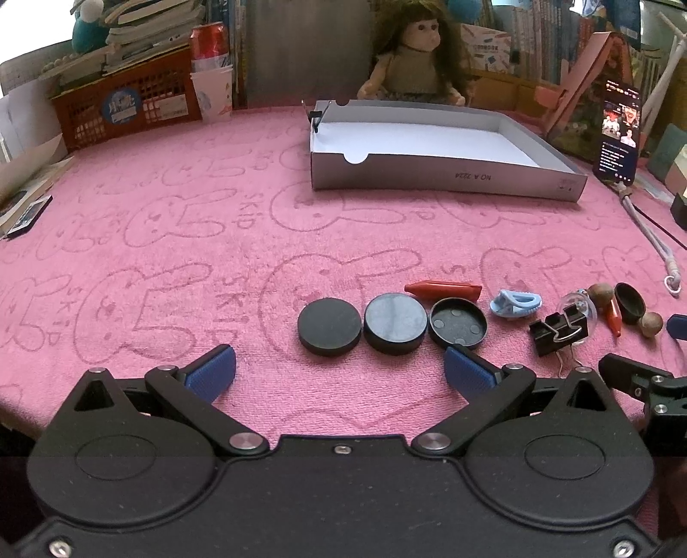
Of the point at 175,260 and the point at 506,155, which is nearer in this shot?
the point at 175,260

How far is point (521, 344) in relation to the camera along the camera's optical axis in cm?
16.0

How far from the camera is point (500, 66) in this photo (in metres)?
0.502

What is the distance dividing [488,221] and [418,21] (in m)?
0.374

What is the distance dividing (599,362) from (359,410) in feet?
0.494

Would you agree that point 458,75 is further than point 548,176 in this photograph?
Yes

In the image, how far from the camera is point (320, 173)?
0.267 meters

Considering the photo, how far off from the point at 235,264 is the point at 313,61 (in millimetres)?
481

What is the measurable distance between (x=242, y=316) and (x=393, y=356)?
8.7 centimetres

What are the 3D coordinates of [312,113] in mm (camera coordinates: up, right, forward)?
(192, -36, 359)

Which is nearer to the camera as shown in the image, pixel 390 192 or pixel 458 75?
pixel 390 192

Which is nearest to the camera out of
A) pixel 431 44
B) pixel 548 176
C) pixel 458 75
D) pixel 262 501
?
pixel 262 501

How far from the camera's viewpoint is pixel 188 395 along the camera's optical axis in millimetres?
75

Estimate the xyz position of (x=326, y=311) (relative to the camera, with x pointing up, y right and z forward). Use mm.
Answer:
(-22, -8, 170)

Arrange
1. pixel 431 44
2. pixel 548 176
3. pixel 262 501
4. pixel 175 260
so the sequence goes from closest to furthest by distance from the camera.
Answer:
pixel 262 501 → pixel 175 260 → pixel 548 176 → pixel 431 44

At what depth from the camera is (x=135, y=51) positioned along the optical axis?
1.303ft

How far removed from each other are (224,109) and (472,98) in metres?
0.476

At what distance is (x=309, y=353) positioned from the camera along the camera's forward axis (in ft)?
0.524

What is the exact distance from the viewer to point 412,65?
0.447 metres

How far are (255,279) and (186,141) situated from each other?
1.141 feet

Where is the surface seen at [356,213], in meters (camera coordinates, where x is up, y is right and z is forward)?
(0.045, 0.011, 0.252)

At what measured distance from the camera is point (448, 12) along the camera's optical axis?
1.480 feet

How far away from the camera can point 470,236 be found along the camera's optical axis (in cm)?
23.3
